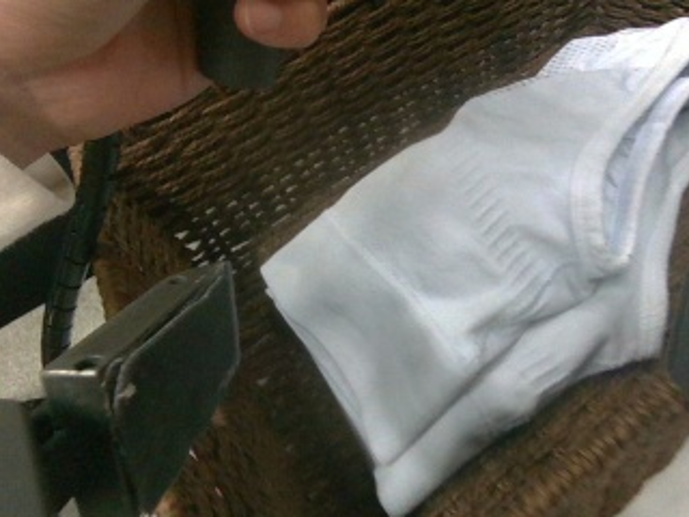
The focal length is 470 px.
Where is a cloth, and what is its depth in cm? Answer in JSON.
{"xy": [466, 287], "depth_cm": 21.1}
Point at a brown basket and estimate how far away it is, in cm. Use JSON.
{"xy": [237, 166], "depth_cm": 29.1}
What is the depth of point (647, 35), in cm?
27.2
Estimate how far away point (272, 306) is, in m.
0.297
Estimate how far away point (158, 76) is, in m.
0.137
